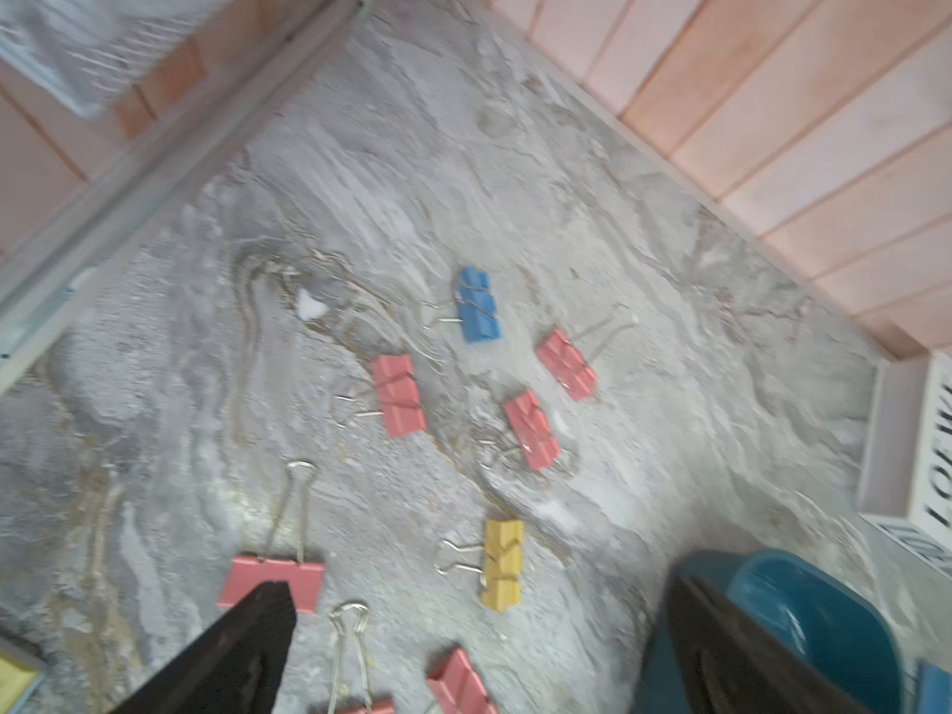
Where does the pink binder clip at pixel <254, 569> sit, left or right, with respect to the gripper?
left
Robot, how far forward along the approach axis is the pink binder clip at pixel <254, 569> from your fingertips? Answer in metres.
0.094 m
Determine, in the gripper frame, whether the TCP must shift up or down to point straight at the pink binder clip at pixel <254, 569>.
down
